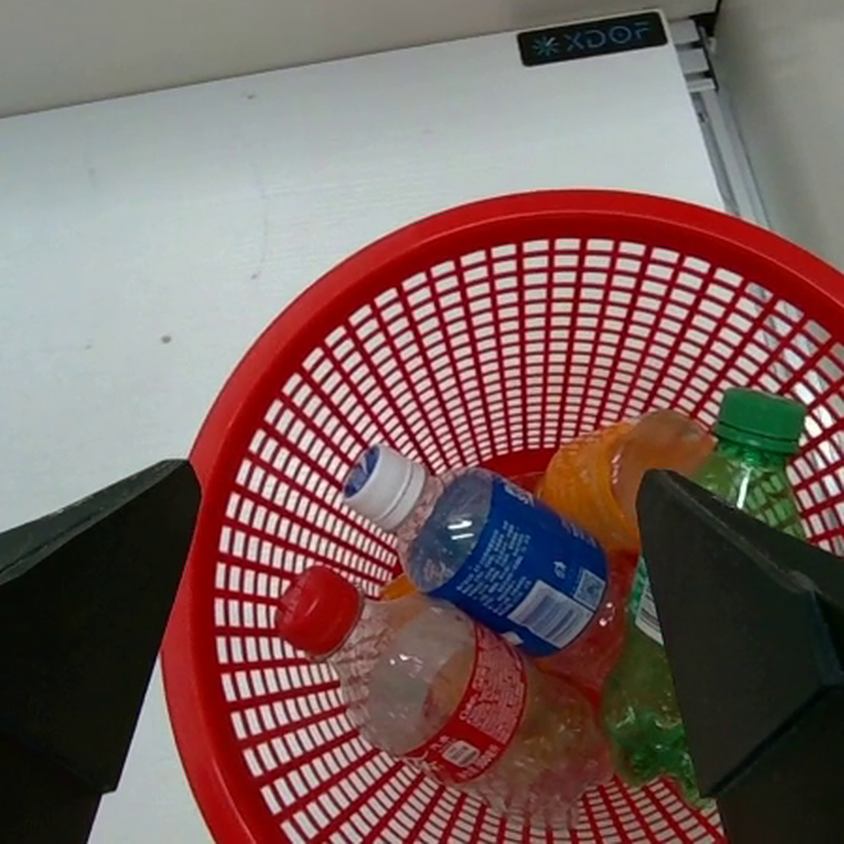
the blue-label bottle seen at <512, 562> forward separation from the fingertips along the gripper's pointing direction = 5.4 cm.
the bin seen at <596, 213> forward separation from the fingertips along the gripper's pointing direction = 13.5 cm.
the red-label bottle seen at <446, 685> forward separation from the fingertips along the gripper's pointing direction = 0.6 cm.
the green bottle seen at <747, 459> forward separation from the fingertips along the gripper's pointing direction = 6.6 cm.
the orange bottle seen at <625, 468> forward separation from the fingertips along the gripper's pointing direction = 10.0 cm.
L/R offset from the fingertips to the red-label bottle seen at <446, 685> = 0.6 cm right.
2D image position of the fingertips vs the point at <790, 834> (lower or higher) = Higher.
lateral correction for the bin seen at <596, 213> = 5.9 cm right.
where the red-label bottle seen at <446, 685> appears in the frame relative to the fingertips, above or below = Below.
